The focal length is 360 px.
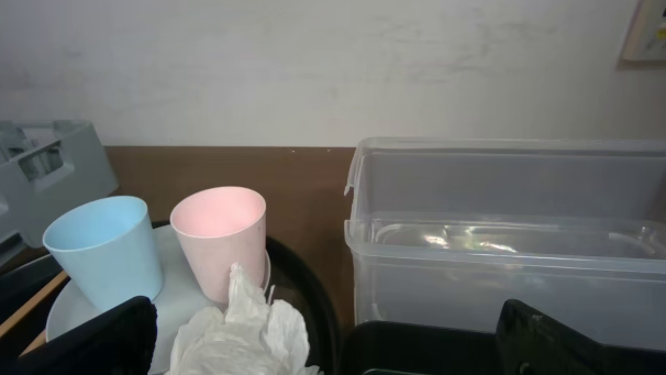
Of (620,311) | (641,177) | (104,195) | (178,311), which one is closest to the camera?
(620,311)

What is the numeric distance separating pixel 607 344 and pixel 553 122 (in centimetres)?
41.3

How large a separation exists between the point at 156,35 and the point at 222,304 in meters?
0.477

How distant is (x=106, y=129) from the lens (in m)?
0.665

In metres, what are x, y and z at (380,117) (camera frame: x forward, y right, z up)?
(0.602, 0.080, 0.118)

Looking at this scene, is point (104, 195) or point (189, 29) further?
point (189, 29)

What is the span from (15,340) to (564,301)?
16.87 inches

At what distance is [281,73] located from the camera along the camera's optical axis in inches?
22.94

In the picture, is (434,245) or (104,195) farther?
(104,195)

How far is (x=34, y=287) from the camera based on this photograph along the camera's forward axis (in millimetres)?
345

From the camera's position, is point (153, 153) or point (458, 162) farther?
point (153, 153)

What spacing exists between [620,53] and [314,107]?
457mm

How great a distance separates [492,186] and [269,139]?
15.43 inches

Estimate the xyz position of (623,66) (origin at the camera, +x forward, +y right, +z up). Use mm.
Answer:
(526, 425, 177)

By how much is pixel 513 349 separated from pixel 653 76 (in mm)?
643

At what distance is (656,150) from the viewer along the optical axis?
0.352 metres

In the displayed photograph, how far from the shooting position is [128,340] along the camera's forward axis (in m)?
0.081

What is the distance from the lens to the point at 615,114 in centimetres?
56.0

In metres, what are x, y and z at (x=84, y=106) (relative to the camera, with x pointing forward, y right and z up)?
(0.646, -0.463, 0.151)

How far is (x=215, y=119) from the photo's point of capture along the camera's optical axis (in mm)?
633

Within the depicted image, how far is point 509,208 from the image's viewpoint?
397 millimetres

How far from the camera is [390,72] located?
56.5 cm

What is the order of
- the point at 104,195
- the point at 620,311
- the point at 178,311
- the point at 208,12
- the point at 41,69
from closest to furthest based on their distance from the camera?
the point at 620,311 < the point at 178,311 < the point at 104,195 < the point at 208,12 < the point at 41,69
